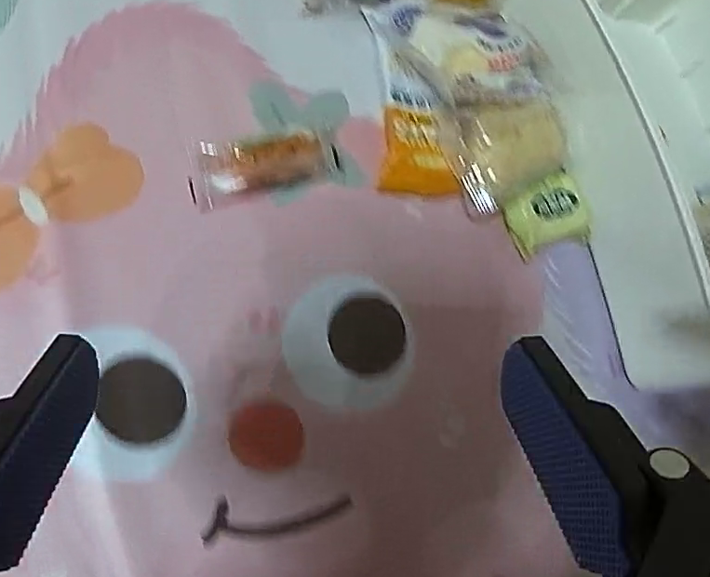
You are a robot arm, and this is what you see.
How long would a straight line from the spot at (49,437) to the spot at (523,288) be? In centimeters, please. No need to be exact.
I'd say 29cm.

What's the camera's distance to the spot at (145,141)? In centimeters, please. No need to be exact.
The depth is 27cm.

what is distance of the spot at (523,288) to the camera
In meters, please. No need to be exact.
Close to 0.34m.

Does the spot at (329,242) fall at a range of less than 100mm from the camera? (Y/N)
N

